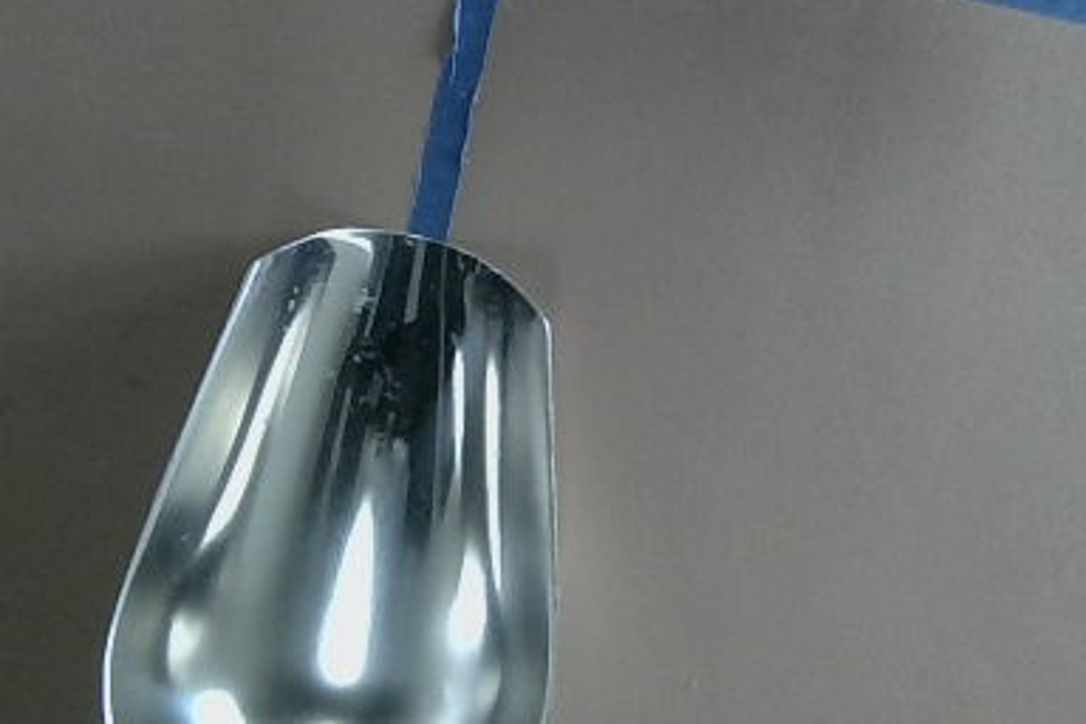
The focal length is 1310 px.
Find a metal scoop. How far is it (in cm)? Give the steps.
Pixel: (332, 637)
Edge pixels: (114, 616), (552, 616)
Span in the image = 552 - 114 = 438 px
True span ≈ 9.8 cm
Distance from the camera = focal length × true span / span in the image = 1310 × 9.8 / 438 = 29.3 cm
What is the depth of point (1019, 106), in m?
0.33
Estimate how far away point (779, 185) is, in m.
0.33
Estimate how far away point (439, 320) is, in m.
0.31
